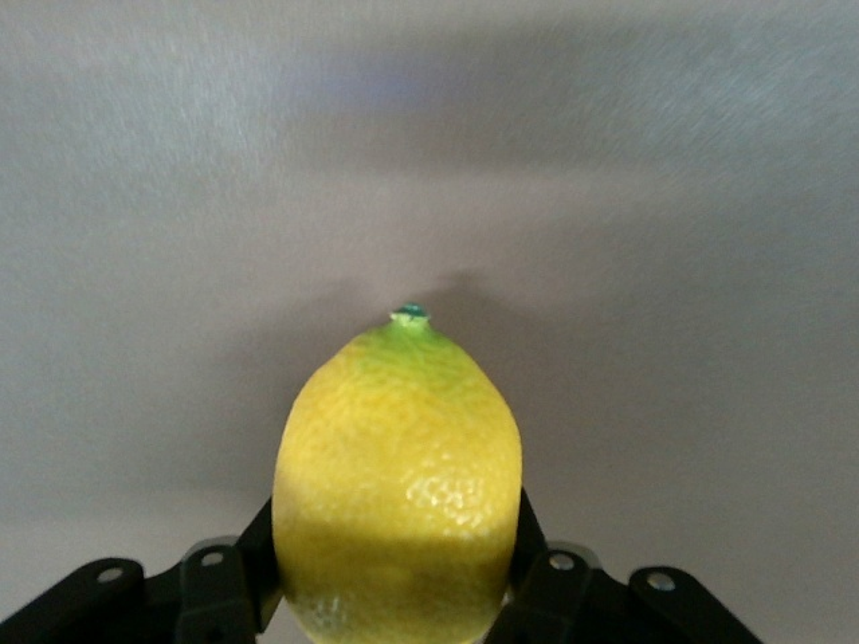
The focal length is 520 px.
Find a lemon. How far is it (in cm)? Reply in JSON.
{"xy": [397, 472], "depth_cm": 10.4}
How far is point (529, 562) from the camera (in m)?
0.120
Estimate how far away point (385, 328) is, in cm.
12.9
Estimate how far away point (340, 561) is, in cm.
10.6
